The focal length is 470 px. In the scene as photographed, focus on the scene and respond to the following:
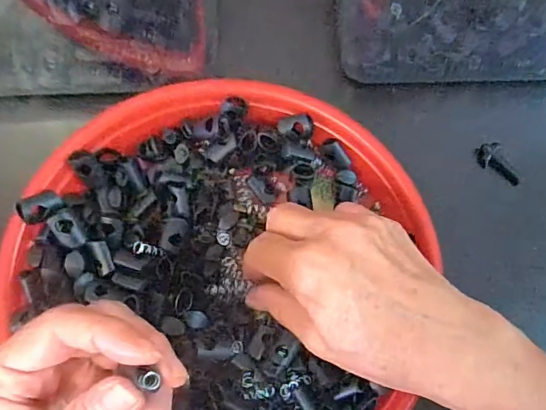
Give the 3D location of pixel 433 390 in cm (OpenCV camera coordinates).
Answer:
(7.2, 8.3, 19.3)

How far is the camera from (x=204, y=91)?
11.58 inches

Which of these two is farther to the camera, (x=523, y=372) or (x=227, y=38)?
(x=227, y=38)

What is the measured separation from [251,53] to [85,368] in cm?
20.9

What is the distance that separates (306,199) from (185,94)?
0.092 m

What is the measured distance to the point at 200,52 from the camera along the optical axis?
0.312 meters

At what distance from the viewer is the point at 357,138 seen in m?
0.288

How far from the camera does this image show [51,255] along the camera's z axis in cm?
27.2

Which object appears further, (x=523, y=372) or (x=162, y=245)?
(x=162, y=245)

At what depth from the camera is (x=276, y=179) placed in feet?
0.981

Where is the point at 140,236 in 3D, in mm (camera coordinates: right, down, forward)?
(-74, 20, 284)

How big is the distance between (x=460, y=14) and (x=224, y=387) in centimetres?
26.8

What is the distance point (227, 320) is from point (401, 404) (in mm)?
112

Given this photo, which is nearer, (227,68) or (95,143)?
(95,143)

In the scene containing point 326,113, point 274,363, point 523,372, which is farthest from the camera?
point 326,113

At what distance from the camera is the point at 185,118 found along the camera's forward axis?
0.974 ft

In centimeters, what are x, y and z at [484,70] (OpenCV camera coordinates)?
(13.7, -8.6, 29.7)

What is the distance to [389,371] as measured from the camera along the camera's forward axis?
0.198 m

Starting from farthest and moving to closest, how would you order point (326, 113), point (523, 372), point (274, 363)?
point (326, 113)
point (274, 363)
point (523, 372)

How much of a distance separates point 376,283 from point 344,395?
0.092 m

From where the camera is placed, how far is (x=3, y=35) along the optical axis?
298 millimetres

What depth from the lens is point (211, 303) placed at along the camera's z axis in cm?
27.3

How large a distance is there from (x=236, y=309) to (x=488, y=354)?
0.144 metres
